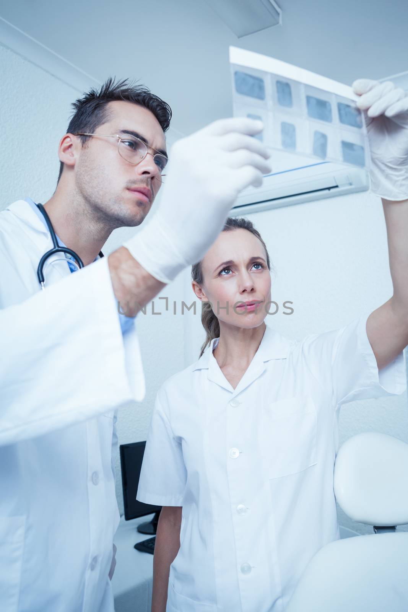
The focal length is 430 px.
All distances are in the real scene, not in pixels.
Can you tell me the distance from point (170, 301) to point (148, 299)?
7.21ft

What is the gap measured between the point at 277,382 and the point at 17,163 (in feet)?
4.71

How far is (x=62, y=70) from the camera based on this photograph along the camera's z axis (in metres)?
2.08

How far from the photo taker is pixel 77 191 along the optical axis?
3.64 ft

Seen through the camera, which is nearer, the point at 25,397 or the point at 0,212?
the point at 25,397

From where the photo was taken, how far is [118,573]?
65.1 inches

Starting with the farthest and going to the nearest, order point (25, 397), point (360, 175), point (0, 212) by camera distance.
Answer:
point (360, 175), point (0, 212), point (25, 397)

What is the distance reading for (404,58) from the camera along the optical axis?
2107mm

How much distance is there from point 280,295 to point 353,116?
1.95 m

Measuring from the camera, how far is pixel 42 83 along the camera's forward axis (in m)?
1.98

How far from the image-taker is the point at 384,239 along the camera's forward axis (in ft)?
7.77

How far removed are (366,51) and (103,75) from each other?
1.30m

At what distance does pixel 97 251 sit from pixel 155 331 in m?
1.44

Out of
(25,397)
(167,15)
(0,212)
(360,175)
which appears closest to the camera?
(25,397)

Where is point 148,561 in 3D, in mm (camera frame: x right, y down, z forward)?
(-229, 1045, 1746)

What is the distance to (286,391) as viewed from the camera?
48.2 inches

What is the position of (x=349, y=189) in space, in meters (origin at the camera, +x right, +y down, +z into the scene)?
(0.83, -0.67, 2.44)

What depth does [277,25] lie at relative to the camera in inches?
72.1

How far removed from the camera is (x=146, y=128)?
1209 mm

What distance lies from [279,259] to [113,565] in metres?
2.01

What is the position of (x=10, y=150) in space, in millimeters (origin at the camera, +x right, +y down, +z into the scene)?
(-815, -657, 1798)

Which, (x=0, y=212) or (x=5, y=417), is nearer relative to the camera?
(x=5, y=417)

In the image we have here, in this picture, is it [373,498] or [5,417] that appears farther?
[373,498]
